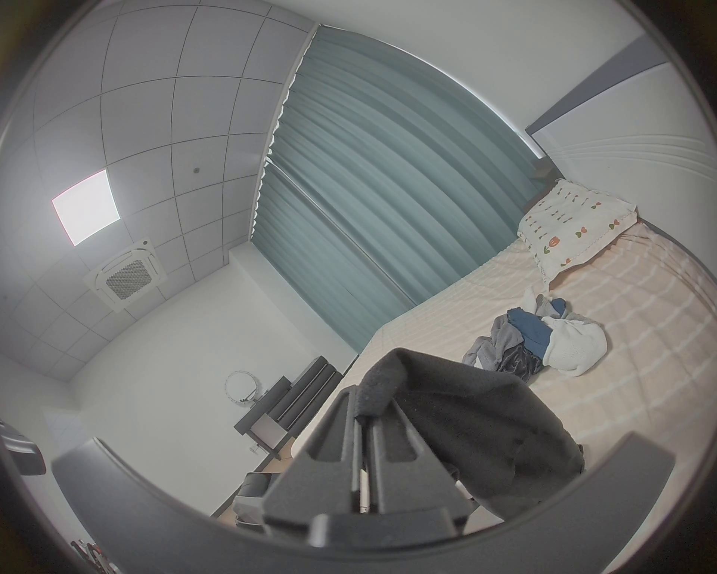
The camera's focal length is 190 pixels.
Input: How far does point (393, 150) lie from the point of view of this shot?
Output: approx. 1.40 m
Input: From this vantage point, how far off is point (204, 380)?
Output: approx. 2.25 m
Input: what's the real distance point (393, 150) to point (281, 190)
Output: approx. 1.55 m
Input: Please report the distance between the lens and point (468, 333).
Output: approx. 0.78 m
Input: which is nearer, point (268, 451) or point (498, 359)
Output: point (498, 359)
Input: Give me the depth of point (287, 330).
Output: approx. 3.17 m
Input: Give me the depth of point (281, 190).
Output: approx. 2.27 m
